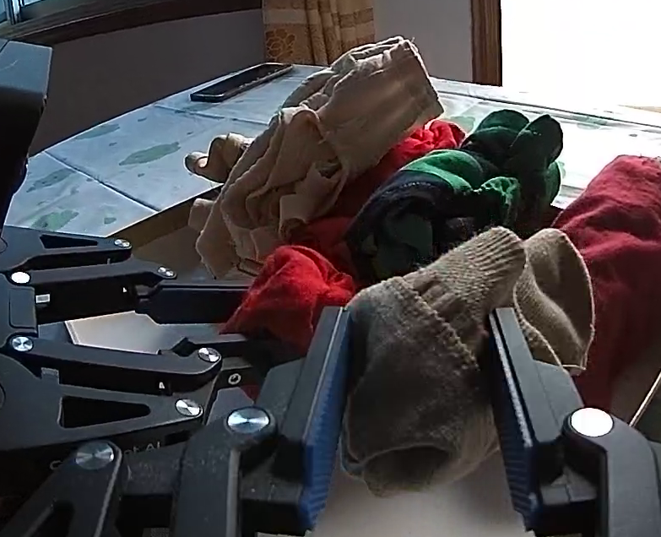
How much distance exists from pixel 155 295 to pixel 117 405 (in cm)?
8.7

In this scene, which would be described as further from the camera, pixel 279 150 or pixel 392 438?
pixel 279 150

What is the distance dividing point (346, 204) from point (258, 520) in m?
0.20

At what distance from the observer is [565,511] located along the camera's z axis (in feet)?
0.21

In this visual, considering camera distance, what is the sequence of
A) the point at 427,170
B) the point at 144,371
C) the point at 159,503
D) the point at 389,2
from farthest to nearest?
1. the point at 389,2
2. the point at 427,170
3. the point at 144,371
4. the point at 159,503

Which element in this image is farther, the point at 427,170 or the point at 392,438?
the point at 427,170

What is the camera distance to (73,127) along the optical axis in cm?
164.2

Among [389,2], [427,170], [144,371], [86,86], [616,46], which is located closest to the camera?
[144,371]

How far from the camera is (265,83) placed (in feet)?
2.52

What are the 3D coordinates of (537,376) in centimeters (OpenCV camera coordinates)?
(3.7, 2.1, 9.0)

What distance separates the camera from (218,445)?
0.260ft

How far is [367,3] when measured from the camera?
3.745ft

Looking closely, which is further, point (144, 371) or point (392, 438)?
point (144, 371)

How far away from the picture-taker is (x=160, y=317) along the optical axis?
0.22 metres

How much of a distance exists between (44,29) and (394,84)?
172.8 cm

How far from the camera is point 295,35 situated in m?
1.14

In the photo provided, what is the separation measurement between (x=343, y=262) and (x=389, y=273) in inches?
1.06

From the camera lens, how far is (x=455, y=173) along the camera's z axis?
0.22 m

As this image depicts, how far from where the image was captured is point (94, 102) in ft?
5.08

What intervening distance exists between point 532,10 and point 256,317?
9.277ft

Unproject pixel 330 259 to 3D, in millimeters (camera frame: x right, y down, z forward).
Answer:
(0, -4, 237)

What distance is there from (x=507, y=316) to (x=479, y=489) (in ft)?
0.34

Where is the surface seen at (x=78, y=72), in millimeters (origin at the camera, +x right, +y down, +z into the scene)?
(-870, -610, 1502)
